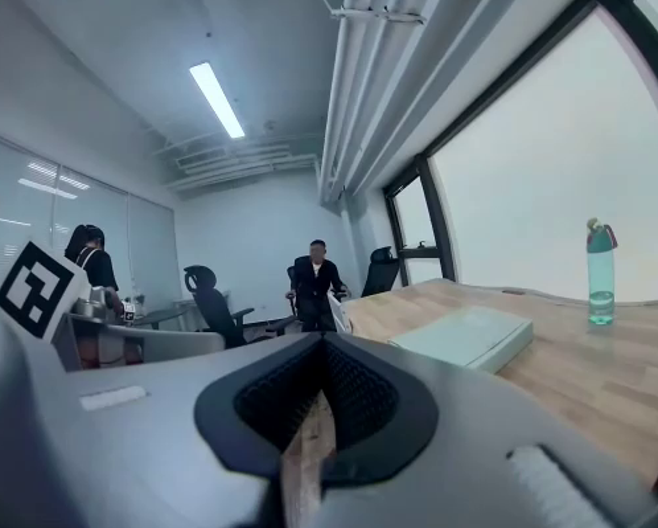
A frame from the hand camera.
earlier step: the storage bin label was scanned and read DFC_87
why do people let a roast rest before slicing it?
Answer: resting lets the juices settle back into the meat so less runs out when it's cut.
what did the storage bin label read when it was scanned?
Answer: DFC_87
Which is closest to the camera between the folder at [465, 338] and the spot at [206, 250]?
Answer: The folder at [465, 338].
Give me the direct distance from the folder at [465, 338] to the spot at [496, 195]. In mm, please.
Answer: Around 1051 millimeters.
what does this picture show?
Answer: it's a wide-angle view from a gripper in an office, with two people, some black chairs and a wooden table by the window.
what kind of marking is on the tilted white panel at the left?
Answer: it has a black and white square pattern that looks like a fiducial marker.
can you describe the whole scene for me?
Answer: this is an office-like room with pale walls, pipes along the ceiling and a bright strip light. one person is sitting in a chair near the back while another stands on the left by some metal-looking items. a wooden table on the right holds a flat pale green item and a bottle, next to large windows.
